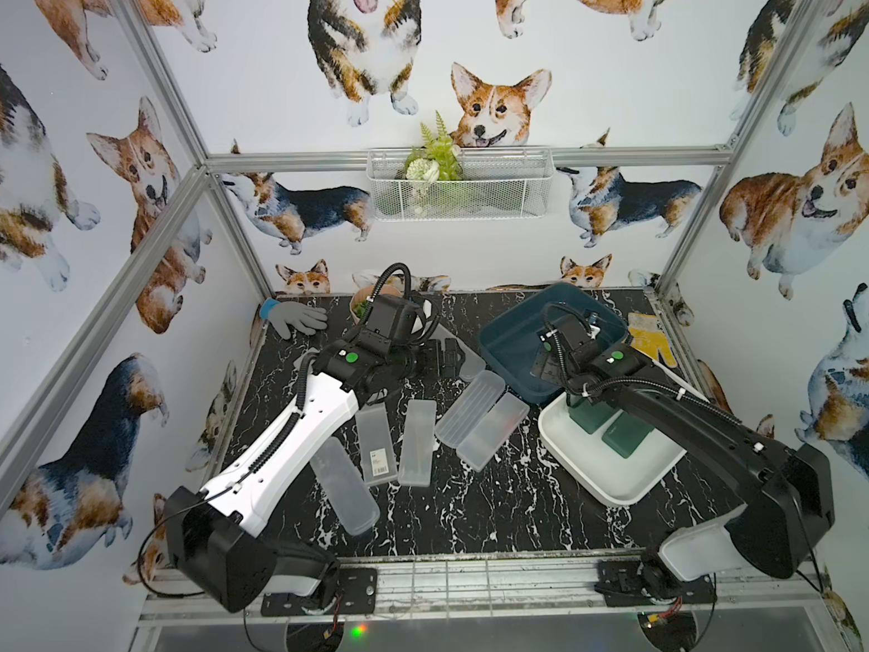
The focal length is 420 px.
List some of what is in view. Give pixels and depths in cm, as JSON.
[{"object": "grey work glove", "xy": [286, 315], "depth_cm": 118.6}, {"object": "clear case with red pen", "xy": [508, 411], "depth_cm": 97.1}, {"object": "artificial fern with flower", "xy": [431, 171], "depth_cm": 83.2}, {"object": "clear case with pencil", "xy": [417, 446], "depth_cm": 92.7}]
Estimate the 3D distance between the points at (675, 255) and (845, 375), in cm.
53.5
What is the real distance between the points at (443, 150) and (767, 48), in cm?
65.8
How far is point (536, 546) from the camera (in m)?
0.804
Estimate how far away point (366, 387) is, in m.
0.527
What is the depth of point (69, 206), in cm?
61.3
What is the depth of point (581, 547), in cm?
80.1
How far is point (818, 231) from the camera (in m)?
0.770
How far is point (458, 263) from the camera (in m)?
1.228
